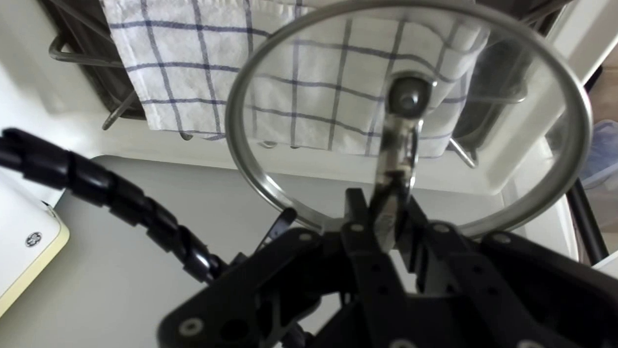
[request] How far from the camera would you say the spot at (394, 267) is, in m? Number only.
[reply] 0.097
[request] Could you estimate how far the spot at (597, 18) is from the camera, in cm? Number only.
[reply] 25.2
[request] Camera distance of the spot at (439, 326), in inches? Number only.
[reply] 3.3
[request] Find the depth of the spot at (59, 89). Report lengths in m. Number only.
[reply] 0.393
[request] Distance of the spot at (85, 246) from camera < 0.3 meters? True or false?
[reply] False
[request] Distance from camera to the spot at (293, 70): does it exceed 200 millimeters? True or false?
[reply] True
